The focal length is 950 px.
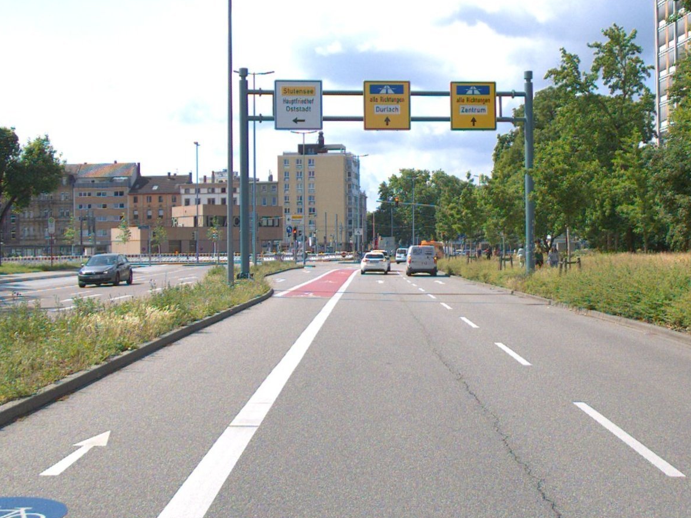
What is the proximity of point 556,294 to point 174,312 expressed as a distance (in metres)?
12.7

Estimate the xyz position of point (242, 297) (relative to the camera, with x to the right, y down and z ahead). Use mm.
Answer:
(-2537, 891, 23657)

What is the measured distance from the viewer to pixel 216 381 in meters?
10.6

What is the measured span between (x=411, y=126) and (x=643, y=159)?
782 inches

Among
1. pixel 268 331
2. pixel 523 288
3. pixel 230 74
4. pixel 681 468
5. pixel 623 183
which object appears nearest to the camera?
pixel 681 468

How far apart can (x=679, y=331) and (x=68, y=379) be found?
33.8 feet

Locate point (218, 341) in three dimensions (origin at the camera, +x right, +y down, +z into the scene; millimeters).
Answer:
(-1951, 1215, 14818)

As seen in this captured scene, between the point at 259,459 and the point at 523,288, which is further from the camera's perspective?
the point at 523,288

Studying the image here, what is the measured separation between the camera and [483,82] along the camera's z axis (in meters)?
35.6

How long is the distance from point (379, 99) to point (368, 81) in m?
0.77

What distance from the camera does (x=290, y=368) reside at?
1166cm

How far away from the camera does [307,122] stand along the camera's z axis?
35060 mm

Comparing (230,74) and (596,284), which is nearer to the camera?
(596,284)

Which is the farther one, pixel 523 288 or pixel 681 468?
pixel 523 288

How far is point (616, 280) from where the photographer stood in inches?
796

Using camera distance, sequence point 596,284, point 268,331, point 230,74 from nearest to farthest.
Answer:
point 268,331 < point 596,284 < point 230,74

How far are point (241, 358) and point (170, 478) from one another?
21.1 ft

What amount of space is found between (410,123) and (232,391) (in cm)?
2646

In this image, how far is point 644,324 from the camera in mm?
17391

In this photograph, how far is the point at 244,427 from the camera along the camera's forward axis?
8018 millimetres

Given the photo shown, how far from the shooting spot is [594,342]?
15.2 m

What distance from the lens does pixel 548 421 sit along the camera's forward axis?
8275 mm

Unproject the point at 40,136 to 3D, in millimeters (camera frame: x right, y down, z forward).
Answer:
(-23133, -8867, 73564)
